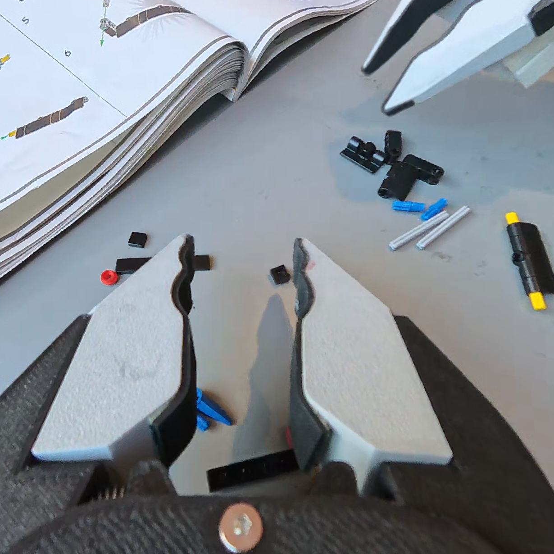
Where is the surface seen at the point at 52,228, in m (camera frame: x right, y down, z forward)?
(-0.115, -0.024, 0.175)

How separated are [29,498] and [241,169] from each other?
0.19 meters

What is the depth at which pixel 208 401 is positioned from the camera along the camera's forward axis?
154mm

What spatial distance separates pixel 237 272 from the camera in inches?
7.35

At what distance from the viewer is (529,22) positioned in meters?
0.15

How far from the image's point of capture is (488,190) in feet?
0.72

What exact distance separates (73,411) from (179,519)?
0.103ft

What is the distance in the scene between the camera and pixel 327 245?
0.20 m

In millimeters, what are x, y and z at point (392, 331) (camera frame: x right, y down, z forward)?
(27, 13, 91)

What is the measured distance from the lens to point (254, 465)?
0.15m

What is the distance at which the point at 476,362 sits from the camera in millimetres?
175

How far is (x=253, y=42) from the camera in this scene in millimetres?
228

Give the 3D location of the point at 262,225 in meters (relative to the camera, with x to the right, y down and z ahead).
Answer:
(-0.009, -0.028, 0.200)

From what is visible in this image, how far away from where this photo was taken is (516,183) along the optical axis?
0.22 meters

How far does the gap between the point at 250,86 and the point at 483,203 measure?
0.538ft
